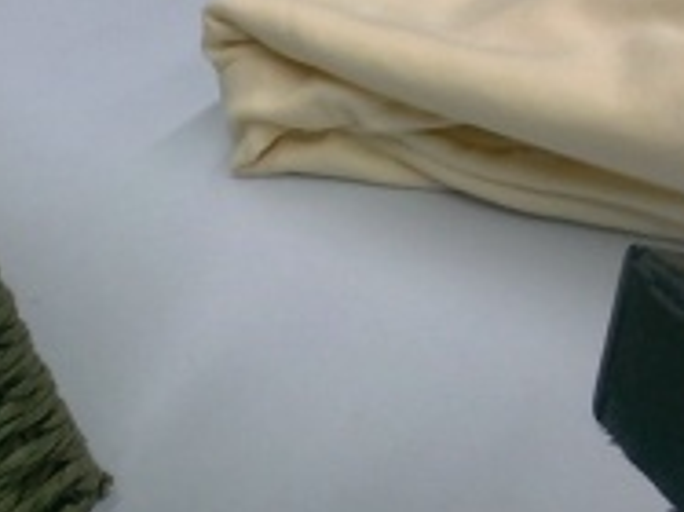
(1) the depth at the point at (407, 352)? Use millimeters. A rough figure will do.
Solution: Somewhere near 195mm.
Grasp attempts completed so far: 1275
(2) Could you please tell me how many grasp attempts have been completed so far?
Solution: 1275 grasp attempts
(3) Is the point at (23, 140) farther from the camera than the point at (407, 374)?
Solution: yes
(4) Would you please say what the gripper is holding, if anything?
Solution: Nothing that can be seen
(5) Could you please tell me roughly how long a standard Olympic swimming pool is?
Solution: A standard Olympic swimming pool is 50 metres long.
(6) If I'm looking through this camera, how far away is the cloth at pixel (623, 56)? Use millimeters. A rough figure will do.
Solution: 194mm or so.
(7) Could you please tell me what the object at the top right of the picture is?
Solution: It is a folded cream-coloured cloth.
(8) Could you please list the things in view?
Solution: There is a folded piece of fabric, something with a woven texture and a dark object with straight edges, all on a pale surface.
